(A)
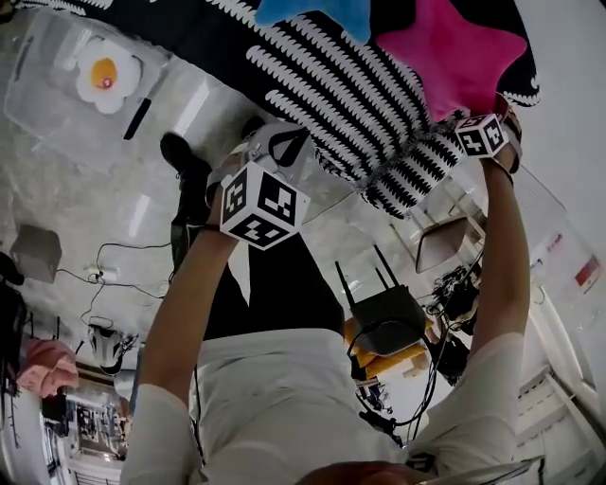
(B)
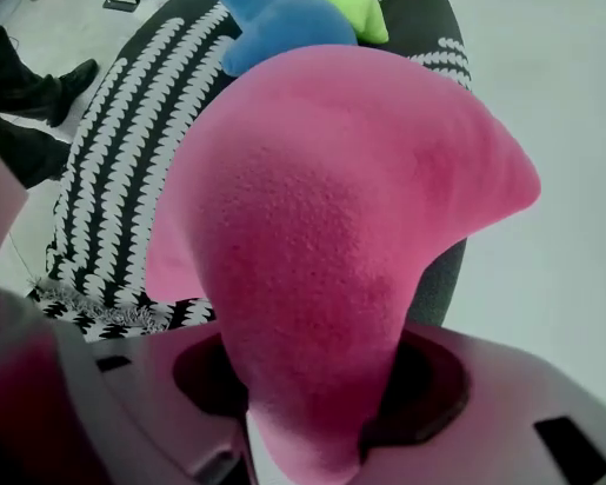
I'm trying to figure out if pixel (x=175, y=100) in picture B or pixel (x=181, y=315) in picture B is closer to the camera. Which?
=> pixel (x=175, y=100) in picture B
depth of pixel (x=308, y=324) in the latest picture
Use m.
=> 0.051 meters
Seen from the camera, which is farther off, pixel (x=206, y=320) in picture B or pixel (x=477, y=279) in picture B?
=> pixel (x=206, y=320) in picture B
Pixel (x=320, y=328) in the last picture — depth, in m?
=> 0.051 meters
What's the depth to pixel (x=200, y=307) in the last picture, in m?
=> 0.318 meters
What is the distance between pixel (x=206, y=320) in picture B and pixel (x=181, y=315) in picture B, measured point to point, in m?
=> 0.050 meters
